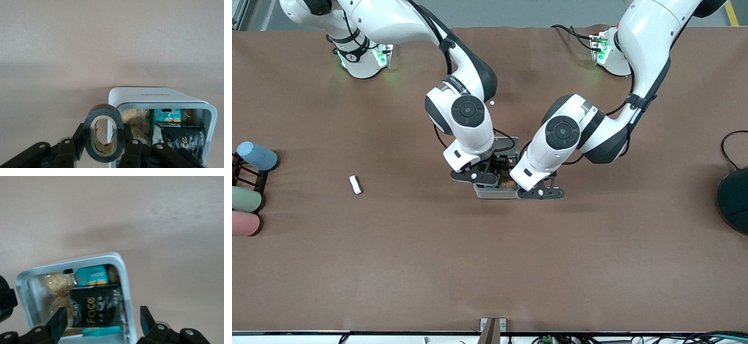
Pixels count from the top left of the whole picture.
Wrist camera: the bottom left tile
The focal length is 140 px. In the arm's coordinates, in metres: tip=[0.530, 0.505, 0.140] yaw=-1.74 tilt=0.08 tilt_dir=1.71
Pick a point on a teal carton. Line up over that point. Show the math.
Teal carton: pixel (91, 275)
Going straight down, the gripper lands at: (106, 301)
Offset right in the picture ~ -0.024 m
Offset up in the picture ~ 0.029 m
Picture right, in the arm's axes = (cos(yaw), sin(yaw)) = (cos(-1.74), sin(-1.74)) = (-0.168, -0.986)
Picture up, in the arm's axes = (-sin(yaw), cos(yaw)) = (0.986, -0.168)
Move = offset right * picture right + offset up * picture up = -0.024 * (-0.168, -0.986) + 0.029 * (0.986, -0.168) = (0.033, 0.019) m
New position = tip + move = (0.530, 0.505) + (0.033, 0.019) = (0.563, 0.524) m
Length of the move = sqrt(0.033**2 + 0.019**2) = 0.038 m
Already lined up (within 0.02 m)? 0.038 >= 0.02, so no
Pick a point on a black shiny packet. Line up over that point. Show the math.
Black shiny packet: pixel (96, 307)
Going straight down, the gripper lands at: (106, 301)
Offset right in the picture ~ -0.014 m
Offset up in the picture ~ -0.009 m
Picture right, in the arm's axes = (cos(yaw), sin(yaw)) = (cos(-1.74), sin(-1.74)) = (-0.168, -0.986)
Picture up, in the arm's axes = (-sin(yaw), cos(yaw)) = (0.986, -0.168)
Move = offset right * picture right + offset up * picture up = -0.014 * (-0.168, -0.986) + (-0.009) * (0.986, -0.168) = (-0.007, 0.015) m
New position = tip + move = (0.530, 0.505) + (-0.007, 0.015) = (0.523, 0.520) m
Length of the move = sqrt((-0.007)**2 + 0.015**2) = 0.017 m
Already lined up (within 0.02 m)? 0.017 < 0.02, so yes
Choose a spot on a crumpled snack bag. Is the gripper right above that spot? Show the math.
Crumpled snack bag: pixel (58, 289)
Going straight down, the gripper lands at: (106, 301)
Offset right in the picture ~ -0.083 m
Offset up in the picture ~ 0.005 m
Picture right, in the arm's axes = (cos(yaw), sin(yaw)) = (cos(-1.74), sin(-1.74)) = (-0.168, -0.986)
Picture up, in the arm's axes = (-sin(yaw), cos(yaw)) = (0.986, -0.168)
Move = offset right * picture right + offset up * picture up = -0.083 * (-0.168, -0.986) + 0.005 * (0.986, -0.168) = (0.019, 0.081) m
New position = tip + move = (0.530, 0.505) + (0.019, 0.081) = (0.549, 0.586) m
Length of the move = sqrt(0.019**2 + 0.081**2) = 0.083 m
Lined up (within 0.02 m)? 0.083 >= 0.02, so no
